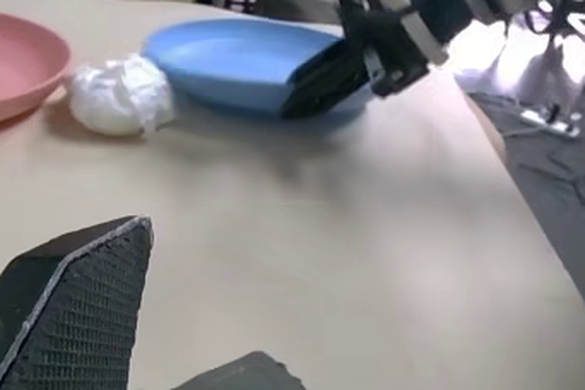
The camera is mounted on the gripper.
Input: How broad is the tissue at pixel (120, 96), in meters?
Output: 0.062 meters
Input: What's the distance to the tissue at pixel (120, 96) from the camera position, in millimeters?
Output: 409 millimeters
